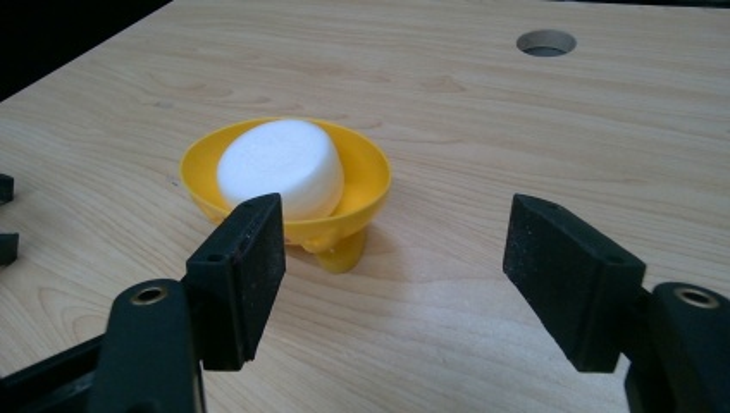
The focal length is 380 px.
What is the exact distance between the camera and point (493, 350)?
176 millimetres

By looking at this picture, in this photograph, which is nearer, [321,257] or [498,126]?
[321,257]

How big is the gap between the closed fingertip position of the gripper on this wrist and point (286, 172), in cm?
8.9

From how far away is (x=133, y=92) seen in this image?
15.76 inches

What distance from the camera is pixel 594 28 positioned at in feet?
1.109

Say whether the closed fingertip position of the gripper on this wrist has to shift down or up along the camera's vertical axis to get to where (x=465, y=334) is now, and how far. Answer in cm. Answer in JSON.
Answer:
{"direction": "down", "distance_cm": 5.6}

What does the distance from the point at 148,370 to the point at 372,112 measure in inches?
11.02

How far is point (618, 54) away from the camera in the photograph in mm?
309

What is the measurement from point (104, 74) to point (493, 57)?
0.438 meters

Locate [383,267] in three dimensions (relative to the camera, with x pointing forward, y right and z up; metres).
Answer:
(0.213, 0.011, -0.035)

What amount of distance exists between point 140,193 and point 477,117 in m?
0.267

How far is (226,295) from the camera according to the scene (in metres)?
0.069

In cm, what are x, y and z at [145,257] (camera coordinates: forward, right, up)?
(24.7, -14.5, -3.4)

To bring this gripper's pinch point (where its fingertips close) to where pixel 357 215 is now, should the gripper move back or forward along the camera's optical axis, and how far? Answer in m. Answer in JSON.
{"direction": "forward", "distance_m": 0.061}

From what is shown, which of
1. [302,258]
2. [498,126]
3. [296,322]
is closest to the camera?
[296,322]

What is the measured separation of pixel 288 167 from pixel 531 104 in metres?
0.202

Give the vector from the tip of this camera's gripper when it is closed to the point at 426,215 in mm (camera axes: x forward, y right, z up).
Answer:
(119, 29, 0)

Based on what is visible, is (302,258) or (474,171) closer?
(302,258)

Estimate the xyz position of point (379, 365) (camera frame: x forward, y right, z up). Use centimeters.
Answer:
(17.9, 0.7, -7.7)

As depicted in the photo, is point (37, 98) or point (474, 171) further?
point (37, 98)

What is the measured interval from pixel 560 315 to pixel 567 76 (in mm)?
282

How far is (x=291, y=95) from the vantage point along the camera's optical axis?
0.346 metres

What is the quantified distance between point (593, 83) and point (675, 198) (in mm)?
120

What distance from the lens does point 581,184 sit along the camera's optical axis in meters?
0.229

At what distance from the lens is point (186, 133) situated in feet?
1.095

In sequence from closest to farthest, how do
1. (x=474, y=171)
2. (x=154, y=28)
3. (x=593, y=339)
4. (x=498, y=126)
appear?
(x=593, y=339) → (x=474, y=171) → (x=498, y=126) → (x=154, y=28)

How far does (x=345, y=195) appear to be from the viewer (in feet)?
0.686
